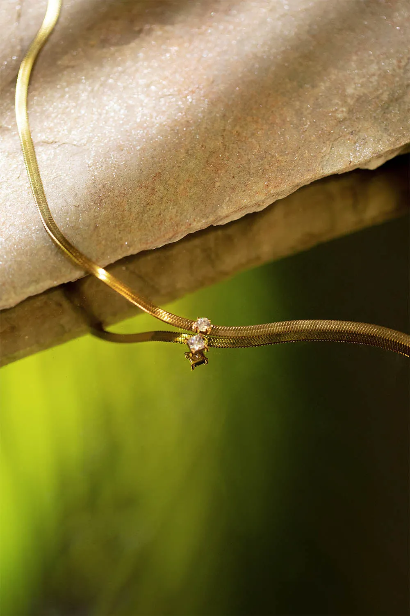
What's the z-distance of the gold prong setting seen at (199, 343) from the camera in millimetres? Return JSON.
Answer: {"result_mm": 166}
How far are the gold prong setting seen at (199, 343) and point (204, 110) from each other in millimetres? Return JSON.
Answer: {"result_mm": 51}
What's the camera depth reading for point (204, 110) in millimetres? Return JSON.
Answer: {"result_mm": 186}
Please determine how far apart point (172, 387) and point (338, 25) are. Answer in millimetres. Return JSON.
Answer: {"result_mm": 87}
distance camera point (315, 150)
Answer in millimetres. Return JSON.
Answer: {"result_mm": 182}
Is the distance from the camera to point (172, 387) greater than the distance to point (338, 25)? Return JSON.
Answer: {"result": false}
